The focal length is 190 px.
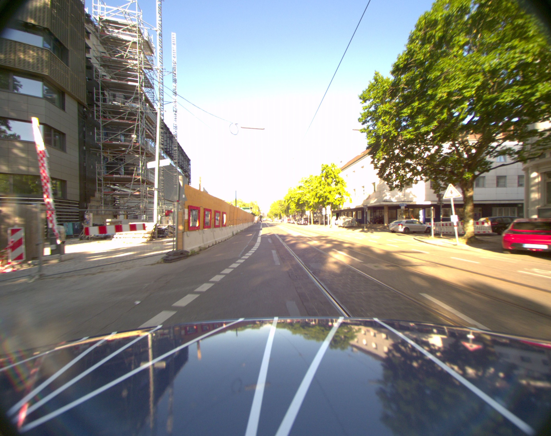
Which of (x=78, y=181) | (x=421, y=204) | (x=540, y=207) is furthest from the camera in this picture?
(x=421, y=204)

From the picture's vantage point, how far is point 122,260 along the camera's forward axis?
804 centimetres

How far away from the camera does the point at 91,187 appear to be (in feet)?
55.7

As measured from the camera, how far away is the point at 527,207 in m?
13.0

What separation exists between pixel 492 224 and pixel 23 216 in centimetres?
2568

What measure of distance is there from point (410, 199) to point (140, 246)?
29631 mm

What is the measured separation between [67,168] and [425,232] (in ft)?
102

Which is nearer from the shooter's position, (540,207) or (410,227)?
(540,207)

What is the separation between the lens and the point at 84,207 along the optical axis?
1610 centimetres

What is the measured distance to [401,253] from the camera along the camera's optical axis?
379 inches

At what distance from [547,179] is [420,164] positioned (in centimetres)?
651

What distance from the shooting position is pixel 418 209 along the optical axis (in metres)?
25.4

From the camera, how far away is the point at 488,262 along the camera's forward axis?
7.78 meters

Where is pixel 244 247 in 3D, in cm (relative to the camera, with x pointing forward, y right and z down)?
(1128, -185, 161)

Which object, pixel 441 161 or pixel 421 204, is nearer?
pixel 441 161

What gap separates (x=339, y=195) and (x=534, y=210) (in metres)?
22.9

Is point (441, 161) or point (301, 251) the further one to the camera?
point (441, 161)

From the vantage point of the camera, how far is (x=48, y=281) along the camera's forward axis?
5379 millimetres

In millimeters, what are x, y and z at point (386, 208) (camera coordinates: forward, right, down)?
(25772, 14633, -1557)

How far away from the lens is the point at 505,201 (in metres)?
24.9

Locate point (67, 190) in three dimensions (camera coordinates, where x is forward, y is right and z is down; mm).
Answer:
(14404, -15549, -2186)

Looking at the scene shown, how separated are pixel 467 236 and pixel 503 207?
75.9ft

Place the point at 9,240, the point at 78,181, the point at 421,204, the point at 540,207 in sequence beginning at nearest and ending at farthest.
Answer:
the point at 9,240 → the point at 540,207 → the point at 78,181 → the point at 421,204
